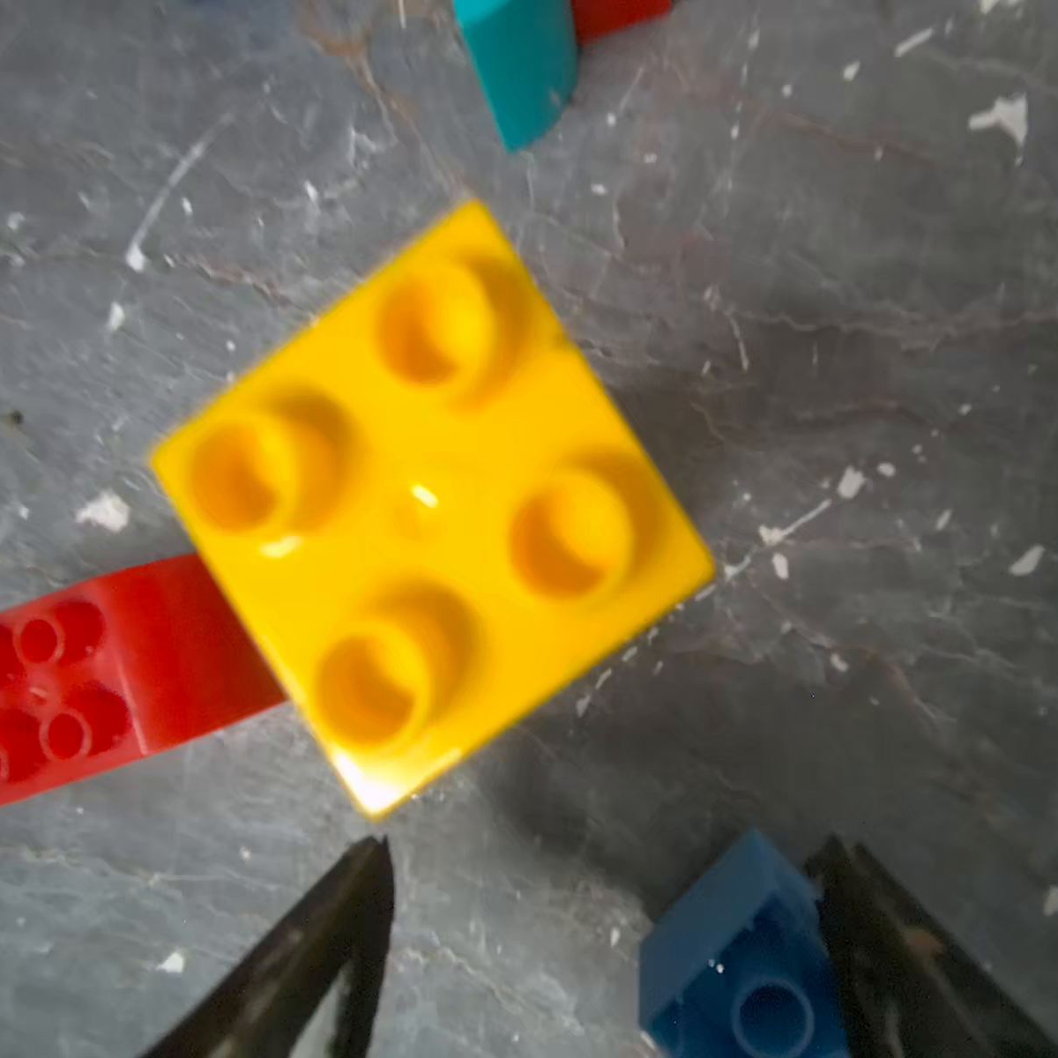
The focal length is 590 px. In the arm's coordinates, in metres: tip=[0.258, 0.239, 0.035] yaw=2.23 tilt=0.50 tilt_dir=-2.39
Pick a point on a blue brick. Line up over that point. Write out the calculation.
Blue brick: pixel (726, 962)
Going straight down, the gripper lands at: (625, 806)
Error right in the picture ≈ 0.017 m
Error up in the picture ≈ -0.014 m
Picture right, in the arm's axes = (cos(yaw), sin(yaw)) = (cos(2.23), sin(2.23)) = (-0.612, 0.790)
Picture up, in the arm's axes = (-sin(yaw), cos(yaw)) = (-0.790, -0.612)
Move = error right × picture right + error up × picture up = 0.017 × (-0.612, 0.790) + (-0.014) × (-0.790, -0.612) = (0.001, 0.022) m
New position = tip + move = (0.258, 0.239) + (0.001, 0.022) = (0.259, 0.261) m
Length of the move = √(0.001² + 0.022²) = 0.022 m
Lined up to begin with (within 0.02 m)? 0.022 ≥ 0.02, so no
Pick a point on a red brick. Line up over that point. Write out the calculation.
Red brick: pixel (77, 688)
Going straight down, the gripper lands at: (625, 806)
Error right in the picture ≈ -0.098 m
Error up in the picture ≈ 0.024 m
Picture right, in the arm's axes = (cos(yaw), sin(yaw)) = (cos(2.23), sin(2.23)) = (-0.612, 0.790)
Picture up, in the arm's axes = (-sin(yaw), cos(yaw)) = (-0.790, -0.612)
Move = error right × picture right + error up × picture up = -0.098 × (-0.612, 0.790) + 0.024 × (-0.790, -0.612) = (0.041, -0.092) m
New position = tip + move = (0.258, 0.239) + (0.041, -0.092) = (0.299, 0.147) m
Length of the move = √(0.041² + (-0.092)²) = 0.101 m
Lined up to begin with (within 0.02 m)? 0.101 ≥ 0.02, so no
